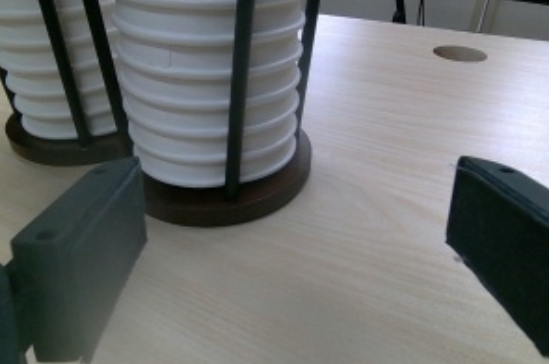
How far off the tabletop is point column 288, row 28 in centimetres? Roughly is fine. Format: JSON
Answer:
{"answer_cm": 9}
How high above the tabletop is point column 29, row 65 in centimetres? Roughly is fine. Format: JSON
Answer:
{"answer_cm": 6}
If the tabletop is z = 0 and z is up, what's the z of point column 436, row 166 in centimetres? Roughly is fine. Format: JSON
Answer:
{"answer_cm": 0}
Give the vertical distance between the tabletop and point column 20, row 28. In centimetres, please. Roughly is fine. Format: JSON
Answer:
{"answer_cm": 8}
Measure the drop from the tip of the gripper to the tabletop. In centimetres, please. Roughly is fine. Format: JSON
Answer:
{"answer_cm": 7}
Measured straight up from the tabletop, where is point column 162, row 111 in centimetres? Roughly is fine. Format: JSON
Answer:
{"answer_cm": 5}
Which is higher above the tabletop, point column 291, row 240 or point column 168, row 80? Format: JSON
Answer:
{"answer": "point column 168, row 80"}
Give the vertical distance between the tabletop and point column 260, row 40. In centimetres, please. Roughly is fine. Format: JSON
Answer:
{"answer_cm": 8}
